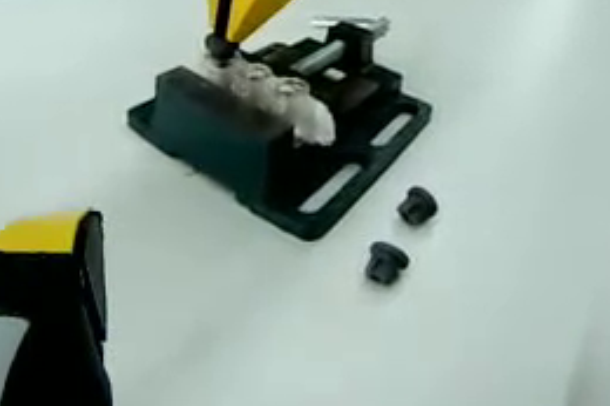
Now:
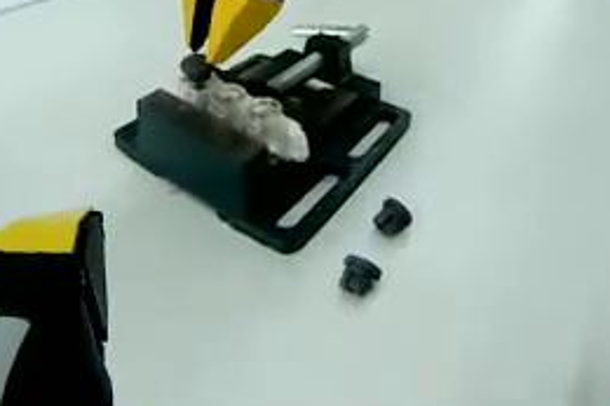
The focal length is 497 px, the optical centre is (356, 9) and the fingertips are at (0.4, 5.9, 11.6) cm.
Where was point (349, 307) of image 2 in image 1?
[371, 296]
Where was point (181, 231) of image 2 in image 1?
[197, 214]
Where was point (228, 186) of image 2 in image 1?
[250, 167]
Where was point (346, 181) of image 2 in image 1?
[368, 170]
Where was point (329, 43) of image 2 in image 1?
[351, 32]
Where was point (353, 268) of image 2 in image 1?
[381, 255]
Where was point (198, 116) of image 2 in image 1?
[220, 94]
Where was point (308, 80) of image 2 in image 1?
[328, 69]
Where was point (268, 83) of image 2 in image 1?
[291, 67]
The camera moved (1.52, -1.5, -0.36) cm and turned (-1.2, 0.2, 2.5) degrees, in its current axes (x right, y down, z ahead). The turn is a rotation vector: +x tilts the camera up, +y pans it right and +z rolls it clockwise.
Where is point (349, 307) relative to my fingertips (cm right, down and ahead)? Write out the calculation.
Match in image 1: (371, 296)
Lens distortion: too large to triangulate
Estimated depth ≈ 19.9 cm
Right of the camera ≈ -0.3 cm
Down from the camera ≈ 13.7 cm
From the fingertips = (right, down, depth) - fingertips = (-0.3, 13.7, 19.9) - (0.4, 5.9, 11.6) = (-0.7, 7.8, 8.3) cm
If I closed now, would that point be between the fingertips? no
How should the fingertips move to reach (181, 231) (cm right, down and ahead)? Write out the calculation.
Match in image 1: (197, 214)
Lens distortion: too large to triangulate
Estimated depth ≈ 22.7 cm
Right of the camera ≈ -9.0 cm
Down from the camera ≈ 11.5 cm
From the fingertips = (right, down, depth) - fingertips = (-9.0, 11.5, 22.7) - (0.4, 5.9, 11.6) = (-9.4, 5.6, 11.1) cm
If I closed now, would that point be between the fingertips? no
